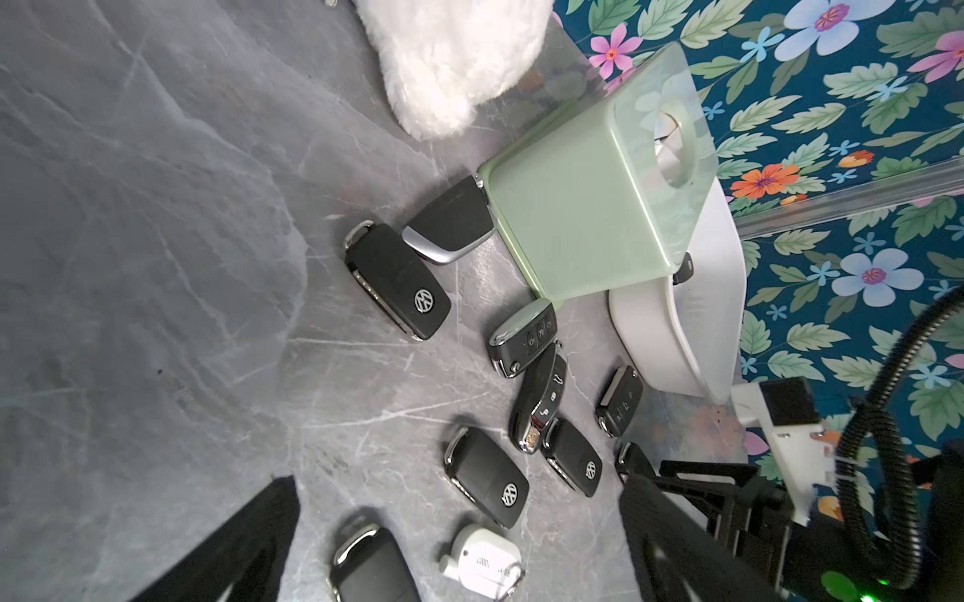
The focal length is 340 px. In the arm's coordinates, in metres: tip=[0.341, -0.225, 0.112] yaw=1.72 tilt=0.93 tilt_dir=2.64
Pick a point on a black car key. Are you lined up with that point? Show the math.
Black car key: at (383, 262)
Spot straight below the gripper: (344, 447)
Gap right in the picture ~ 0.007 m
Gap up in the picture ~ 0.088 m
Picture right, in the arm's axes = (cos(yaw), sin(yaw)) = (cos(1.72), sin(1.72)) = (-0.149, 0.989)
Picture up, in the arm's axes = (-sin(yaw), cos(yaw)) = (-0.989, -0.149)
Move = gap right * picture right + gap up * picture up = 0.007 * (-0.149, 0.989) + 0.088 * (-0.989, -0.149) = (-0.088, -0.006) m
Goal = tip + move = (0.341, -0.225) + (-0.088, -0.006) = (0.253, -0.231) m
Distance to move = sqrt((-0.088)**2 + (-0.006)**2) = 0.088 m
Lined up (within 0.02 m)? 0.088 >= 0.02, so no
